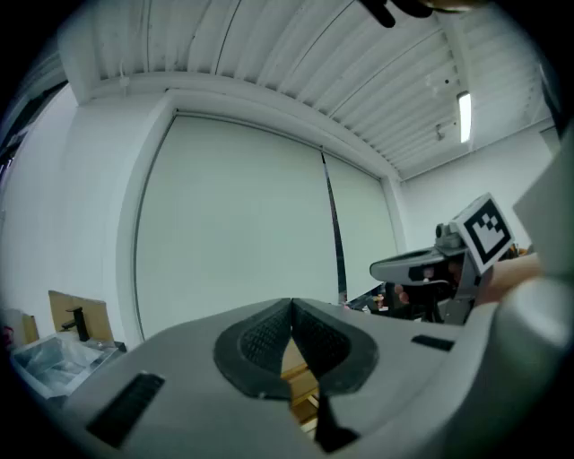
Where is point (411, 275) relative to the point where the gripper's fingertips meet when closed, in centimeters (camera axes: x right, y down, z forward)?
(14.8, 0.5, 2.2)

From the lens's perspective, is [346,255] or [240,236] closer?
[240,236]

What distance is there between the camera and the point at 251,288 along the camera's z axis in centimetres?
90.4

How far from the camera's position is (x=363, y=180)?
6.940 feet

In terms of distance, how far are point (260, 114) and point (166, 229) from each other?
4.518 feet

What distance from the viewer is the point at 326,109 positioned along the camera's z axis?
4.631 feet

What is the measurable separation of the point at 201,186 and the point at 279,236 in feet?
2.373

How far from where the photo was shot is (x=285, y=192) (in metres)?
1.239

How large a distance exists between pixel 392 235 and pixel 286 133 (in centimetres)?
254.2

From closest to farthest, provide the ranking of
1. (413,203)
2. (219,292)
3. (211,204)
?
1. (219,292)
2. (211,204)
3. (413,203)

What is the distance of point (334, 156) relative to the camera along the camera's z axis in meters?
1.813

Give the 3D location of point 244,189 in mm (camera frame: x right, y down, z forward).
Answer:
(-358, -327, 1042)

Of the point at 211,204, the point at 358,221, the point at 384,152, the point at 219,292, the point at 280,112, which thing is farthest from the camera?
the point at 384,152

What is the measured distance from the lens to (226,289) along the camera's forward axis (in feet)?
2.675

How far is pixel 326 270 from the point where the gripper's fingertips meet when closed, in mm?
1299

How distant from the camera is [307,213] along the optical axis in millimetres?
1314

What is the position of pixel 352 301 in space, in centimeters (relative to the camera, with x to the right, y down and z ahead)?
(73.2, 83.3, 136.8)

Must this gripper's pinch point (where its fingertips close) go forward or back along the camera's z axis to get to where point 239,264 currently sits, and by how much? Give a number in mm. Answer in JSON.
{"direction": "forward", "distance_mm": 790}

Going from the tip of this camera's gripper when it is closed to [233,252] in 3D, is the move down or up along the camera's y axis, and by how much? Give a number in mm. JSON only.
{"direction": "down", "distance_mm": 105}

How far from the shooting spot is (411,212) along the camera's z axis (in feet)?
8.671

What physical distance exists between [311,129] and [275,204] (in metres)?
1.096

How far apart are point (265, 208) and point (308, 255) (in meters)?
0.569

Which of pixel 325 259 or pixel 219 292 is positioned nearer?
pixel 219 292

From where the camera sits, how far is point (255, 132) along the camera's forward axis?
123.5 centimetres

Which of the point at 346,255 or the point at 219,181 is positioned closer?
the point at 219,181

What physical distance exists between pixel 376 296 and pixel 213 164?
2.485 m

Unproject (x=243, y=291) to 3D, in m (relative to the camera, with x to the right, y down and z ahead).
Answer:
(-0.314, 0.434, 0.868)
